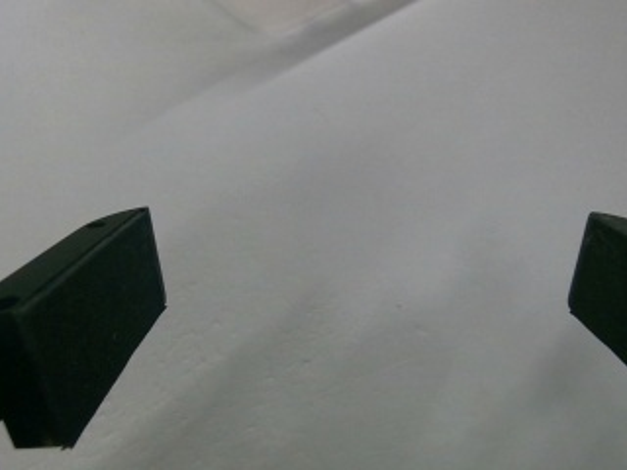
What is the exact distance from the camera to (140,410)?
0.123m

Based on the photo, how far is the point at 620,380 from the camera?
114 mm

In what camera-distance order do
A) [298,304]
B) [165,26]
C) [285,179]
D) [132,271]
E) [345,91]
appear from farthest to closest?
[165,26] → [345,91] → [285,179] → [298,304] → [132,271]

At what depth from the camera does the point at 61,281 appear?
66 millimetres

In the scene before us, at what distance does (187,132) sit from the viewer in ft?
0.590

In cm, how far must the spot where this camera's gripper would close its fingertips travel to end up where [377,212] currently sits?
4.2

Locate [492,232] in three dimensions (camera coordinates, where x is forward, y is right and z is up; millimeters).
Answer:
(143, 62, 1)

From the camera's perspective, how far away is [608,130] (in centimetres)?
16.2

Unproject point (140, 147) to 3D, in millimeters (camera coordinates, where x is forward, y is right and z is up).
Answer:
(177, -70, 36)

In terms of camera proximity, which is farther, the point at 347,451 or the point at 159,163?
the point at 159,163

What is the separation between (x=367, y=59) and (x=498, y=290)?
0.123 m

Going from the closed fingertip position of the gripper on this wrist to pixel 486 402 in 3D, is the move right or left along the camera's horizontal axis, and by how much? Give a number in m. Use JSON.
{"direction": "right", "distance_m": 0.032}

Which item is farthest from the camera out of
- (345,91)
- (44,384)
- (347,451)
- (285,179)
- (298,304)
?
(345,91)

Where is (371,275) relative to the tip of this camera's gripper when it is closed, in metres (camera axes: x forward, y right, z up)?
(0.028, 0.003, -0.011)

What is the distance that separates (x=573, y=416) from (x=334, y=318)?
0.071 meters

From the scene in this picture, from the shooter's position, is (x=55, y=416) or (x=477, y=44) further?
(x=477, y=44)

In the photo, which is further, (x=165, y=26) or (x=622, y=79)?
(x=165, y=26)

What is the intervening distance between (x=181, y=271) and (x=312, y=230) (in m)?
0.046

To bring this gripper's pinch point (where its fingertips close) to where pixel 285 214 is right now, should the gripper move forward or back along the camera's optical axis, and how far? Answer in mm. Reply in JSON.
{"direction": "forward", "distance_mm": 43}

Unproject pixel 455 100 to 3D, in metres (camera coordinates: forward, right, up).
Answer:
(0.177, 0.060, 0.057)

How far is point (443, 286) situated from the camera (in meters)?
0.134

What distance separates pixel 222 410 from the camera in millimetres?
121

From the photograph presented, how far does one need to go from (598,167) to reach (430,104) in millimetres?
69

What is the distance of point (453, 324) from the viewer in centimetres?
12.7

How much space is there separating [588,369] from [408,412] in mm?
54

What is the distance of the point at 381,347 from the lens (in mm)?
126
